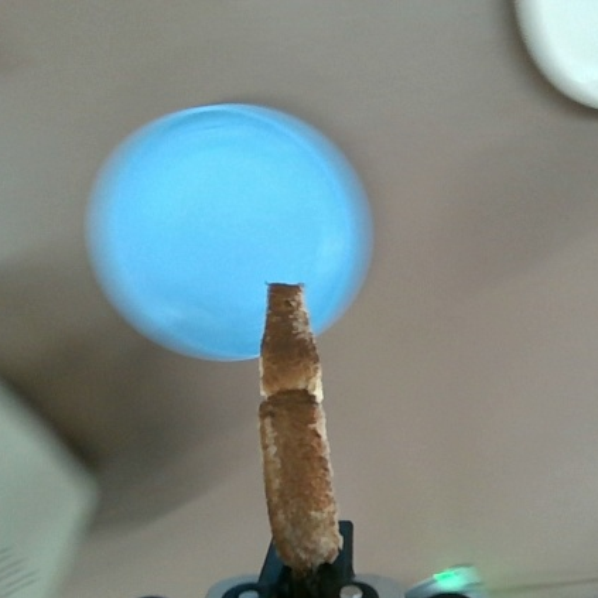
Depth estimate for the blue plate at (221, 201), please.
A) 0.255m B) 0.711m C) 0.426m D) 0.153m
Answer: C)
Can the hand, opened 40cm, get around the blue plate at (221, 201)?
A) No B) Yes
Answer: B)
